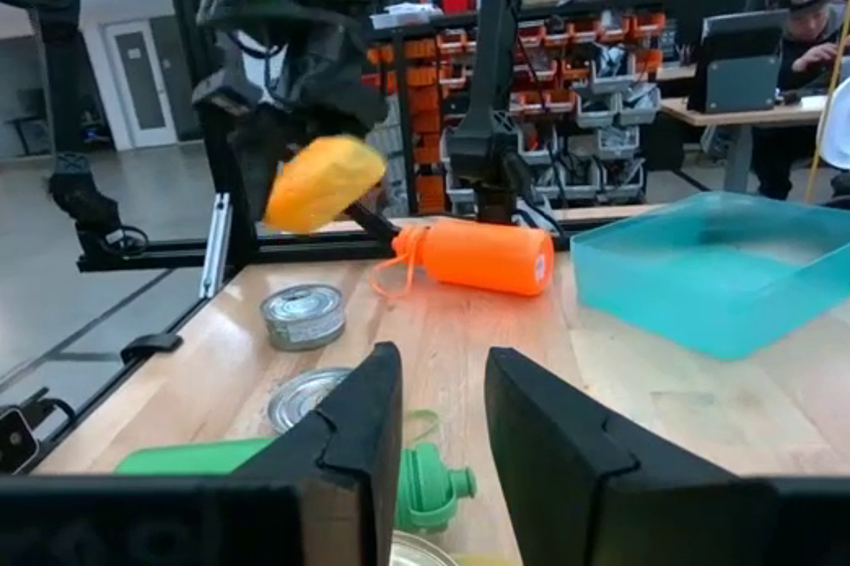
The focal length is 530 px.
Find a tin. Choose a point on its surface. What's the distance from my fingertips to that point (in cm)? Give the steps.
Where the fingertips would meet: pixel (440, 363), depth ≈ 10.9 cm
Tin: pixel (302, 316), depth ≈ 51.1 cm
Forward = object depth - fingertip depth = 51.1 - 10.9 = 40.2 cm
Right of the fingertips ≈ -9.6 cm
Down from the fingertips ≈ 2.3 cm
Distance = √(forward² + right² + down²) = √(40.2² + (-9.6)² + 2.3²) = 41.4 cm
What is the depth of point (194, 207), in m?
3.543
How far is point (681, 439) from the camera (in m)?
0.350
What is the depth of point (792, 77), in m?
2.027
